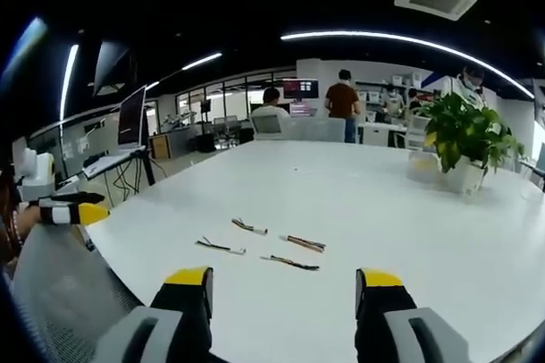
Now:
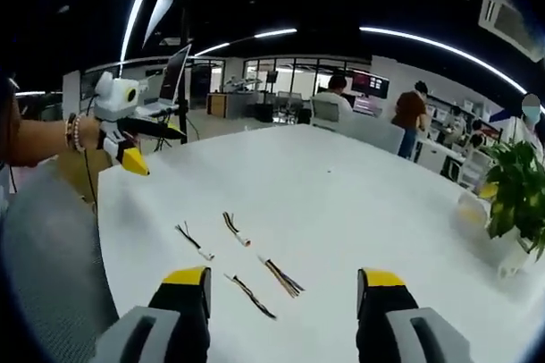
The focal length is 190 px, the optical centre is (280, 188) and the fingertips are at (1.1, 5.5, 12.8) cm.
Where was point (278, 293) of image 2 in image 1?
[308, 254]
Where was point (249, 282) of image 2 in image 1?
[284, 255]
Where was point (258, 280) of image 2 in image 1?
[289, 251]
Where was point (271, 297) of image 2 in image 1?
[305, 258]
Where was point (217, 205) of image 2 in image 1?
[221, 217]
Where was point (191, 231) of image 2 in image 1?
[212, 240]
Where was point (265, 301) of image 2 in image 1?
[304, 262]
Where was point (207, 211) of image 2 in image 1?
[216, 223]
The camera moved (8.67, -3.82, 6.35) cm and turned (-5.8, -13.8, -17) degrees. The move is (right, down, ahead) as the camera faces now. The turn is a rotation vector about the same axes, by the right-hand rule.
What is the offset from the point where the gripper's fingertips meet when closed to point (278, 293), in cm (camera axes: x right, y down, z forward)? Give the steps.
Match in image 1: (308, 254)
Lens distortion: noticeable, but triangulation still works here
Corrected for the turn = (308, 254) rotated by (5.8, 13.8, 17) degrees = (336, 248)
Parallax in x = 336 - 278 = 58 px
Pixels from centre = 336 - 280 = 56 px
Depth = (focal length × move right - pixels from centre × move ahead) / parallax = (190 × 8.67 - 56 × 6.35) / 58 = (1647.3 - 355.6) / 58 = 1291.7 / 58 = 22.3 cm
Right of the camera ≈ -0.3 cm
Down from the camera ≈ 13.9 cm
From the fingertips = (right, down, depth) - fingertips = (-0.3, 13.9, 22.3) - (1.1, 5.5, 12.8) = (-1.4, 8.4, 9.5) cm
Between the fingers? no
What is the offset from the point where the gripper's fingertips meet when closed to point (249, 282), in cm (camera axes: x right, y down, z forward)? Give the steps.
Match in image 1: (284, 255)
Lens distortion: small
Corrected for the turn = (284, 255) rotated by (5.8, 13.8, 17) degrees = (312, 240)
Parallax in x = 312 - 249 = 63 px
Pixels from centre = 312 - 280 = 32 px
Depth = (focal length × move right - pixels from centre × move ahead) / parallax = (190 × 8.67 - 32 × 6.35) / 63 = (1647.3 - 203.2) / 63 = 1444.1 / 63 = 22.9 cm
Right of the camera ≈ -4.1 cm
Down from the camera ≈ 12.6 cm
From the fingertips = (right, down, depth) - fingertips = (-4.1, 12.6, 22.9) - (1.1, 5.5, 12.8) = (-5.2, 7.1, 10.1) cm
Between the fingers? no
